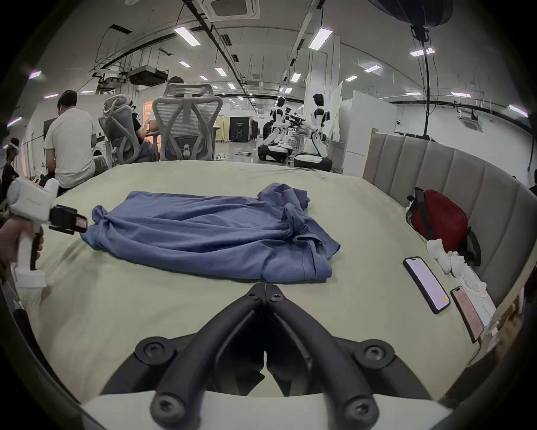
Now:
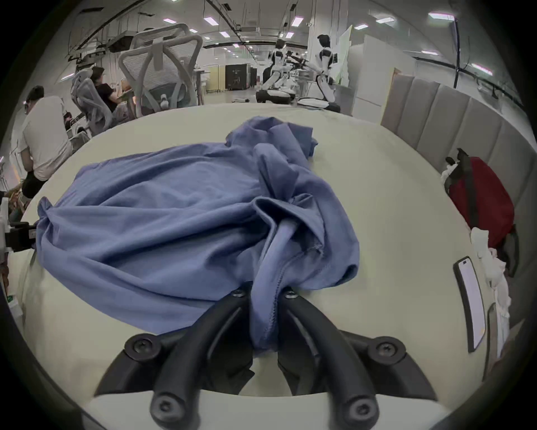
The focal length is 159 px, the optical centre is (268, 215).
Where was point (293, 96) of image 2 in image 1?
[290, 151]
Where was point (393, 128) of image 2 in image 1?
[372, 178]
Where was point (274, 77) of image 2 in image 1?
[274, 133]
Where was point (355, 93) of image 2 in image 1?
[345, 147]
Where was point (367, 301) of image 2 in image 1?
[337, 269]
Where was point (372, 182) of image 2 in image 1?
[344, 221]
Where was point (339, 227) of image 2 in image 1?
[320, 237]
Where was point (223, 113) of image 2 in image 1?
[243, 172]
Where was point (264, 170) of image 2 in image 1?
[286, 214]
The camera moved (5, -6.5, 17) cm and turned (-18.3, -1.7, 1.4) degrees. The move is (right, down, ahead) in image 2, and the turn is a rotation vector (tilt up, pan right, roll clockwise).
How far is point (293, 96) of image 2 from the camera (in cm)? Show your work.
Match in image 1: (290, 151)
Lens distortion: too large to triangulate
Estimated depth ~ 290.5 cm
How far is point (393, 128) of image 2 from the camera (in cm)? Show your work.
Match in image 1: (372, 178)
Lens distortion: too large to triangulate
Estimated depth ~ 55.2 cm
